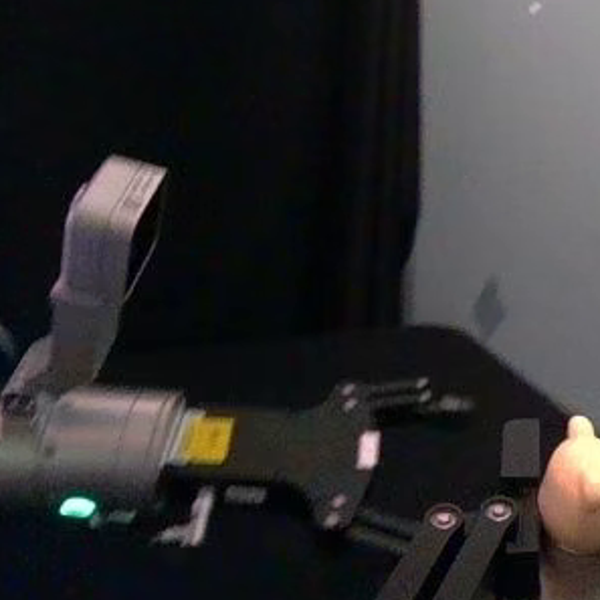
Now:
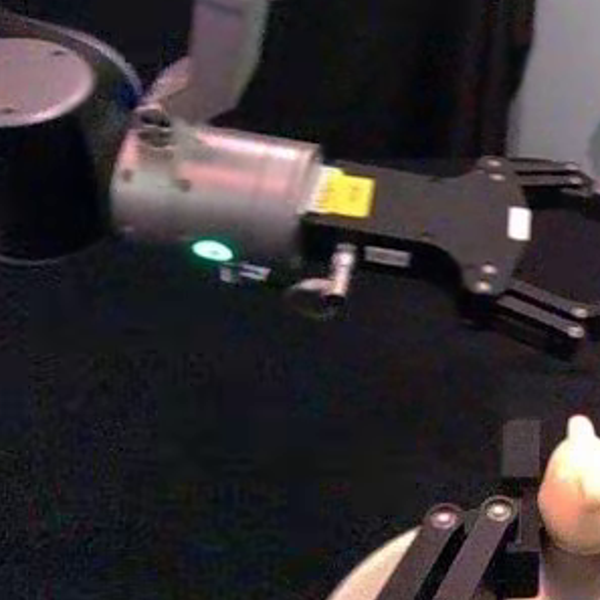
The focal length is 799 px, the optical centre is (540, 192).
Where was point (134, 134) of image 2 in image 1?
[0, 409]
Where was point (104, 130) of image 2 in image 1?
out of view
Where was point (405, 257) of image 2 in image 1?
[261, 494]
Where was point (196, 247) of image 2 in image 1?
[62, 506]
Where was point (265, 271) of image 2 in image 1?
[131, 515]
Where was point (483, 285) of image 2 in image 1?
[332, 518]
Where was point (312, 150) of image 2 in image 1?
[174, 398]
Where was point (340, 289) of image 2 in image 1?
[198, 537]
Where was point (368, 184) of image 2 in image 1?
[228, 425]
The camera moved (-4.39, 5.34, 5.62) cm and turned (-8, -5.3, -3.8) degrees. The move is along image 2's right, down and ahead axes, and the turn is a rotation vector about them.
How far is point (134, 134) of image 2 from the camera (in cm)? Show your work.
Same point in image 1: (0, 409)
Lens distortion: too large to triangulate
Estimated depth ~ 32.0 cm
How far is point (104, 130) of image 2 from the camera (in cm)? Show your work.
Same point in image 1: out of view, so can't triangulate
Estimated depth ~ 32.5 cm
